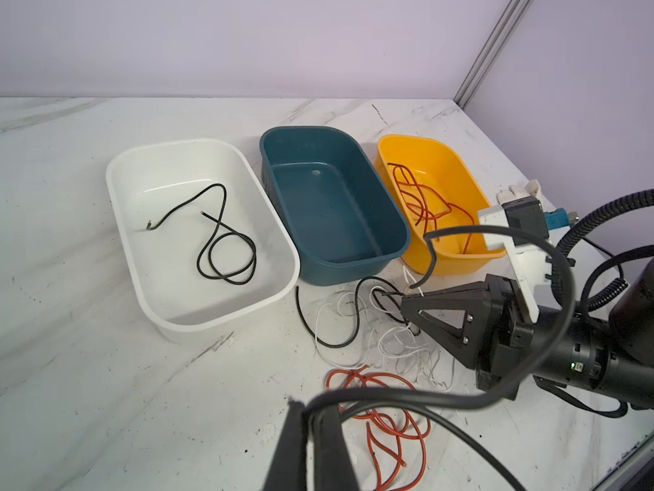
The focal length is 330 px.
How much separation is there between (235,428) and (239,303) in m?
0.121

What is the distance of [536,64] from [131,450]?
97.7cm

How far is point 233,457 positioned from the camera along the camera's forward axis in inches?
11.83

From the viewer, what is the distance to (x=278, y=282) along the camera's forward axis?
0.392 metres

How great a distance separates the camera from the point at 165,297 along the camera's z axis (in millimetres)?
360

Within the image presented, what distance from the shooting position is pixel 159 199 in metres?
0.427

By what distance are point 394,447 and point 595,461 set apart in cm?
25.3

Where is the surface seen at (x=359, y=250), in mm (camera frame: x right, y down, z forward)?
(45, 6, 480)

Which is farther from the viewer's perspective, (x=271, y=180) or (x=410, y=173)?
(x=410, y=173)

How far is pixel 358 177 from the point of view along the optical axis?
1.720ft

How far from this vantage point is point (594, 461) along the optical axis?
0.403m

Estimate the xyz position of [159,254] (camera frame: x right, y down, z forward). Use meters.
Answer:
(-0.203, 0.009, 0.386)

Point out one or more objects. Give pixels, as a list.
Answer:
- black cable (391,393)

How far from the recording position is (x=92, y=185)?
0.416 m

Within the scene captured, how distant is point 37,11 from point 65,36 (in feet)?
0.124

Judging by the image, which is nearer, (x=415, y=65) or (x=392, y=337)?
(x=392, y=337)

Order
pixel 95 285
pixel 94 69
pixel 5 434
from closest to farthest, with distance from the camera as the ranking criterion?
1. pixel 5 434
2. pixel 95 285
3. pixel 94 69

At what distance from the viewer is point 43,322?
1.030 feet
